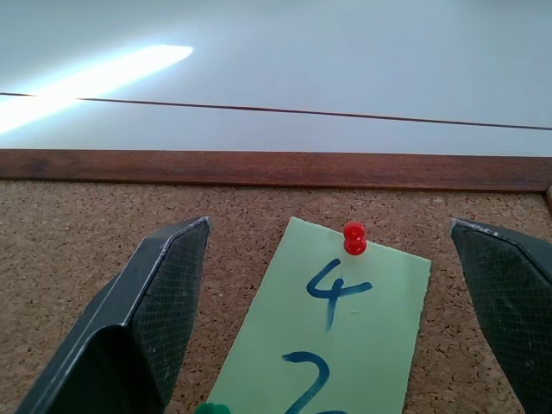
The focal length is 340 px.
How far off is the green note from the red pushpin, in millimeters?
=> around 33 mm
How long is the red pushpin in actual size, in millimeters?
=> around 13 mm
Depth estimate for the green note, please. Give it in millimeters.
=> around 109 mm
